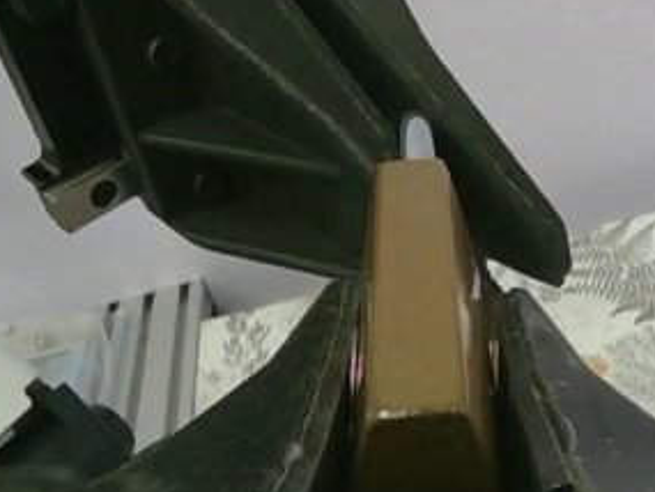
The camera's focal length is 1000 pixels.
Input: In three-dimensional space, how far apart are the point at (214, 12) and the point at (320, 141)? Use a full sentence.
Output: The actual distance between the point at (214, 12) and the point at (320, 141) is close to 1.1 inches.
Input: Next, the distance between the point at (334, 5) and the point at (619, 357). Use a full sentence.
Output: The point at (334, 5) and the point at (619, 357) are 20.9 inches apart.
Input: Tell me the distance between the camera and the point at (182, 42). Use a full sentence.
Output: The picture puts the point at (182, 42) at a depth of 7.4 inches.
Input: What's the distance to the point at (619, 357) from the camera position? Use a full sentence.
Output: Seen from the camera, the point at (619, 357) lies at a depth of 25.5 inches.
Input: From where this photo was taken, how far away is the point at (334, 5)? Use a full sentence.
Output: The distance from the camera to the point at (334, 5) comes out to 6.6 inches.
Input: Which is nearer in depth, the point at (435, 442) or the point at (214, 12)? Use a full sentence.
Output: Measured from the camera, the closer of the point at (435, 442) and the point at (214, 12) is the point at (435, 442).
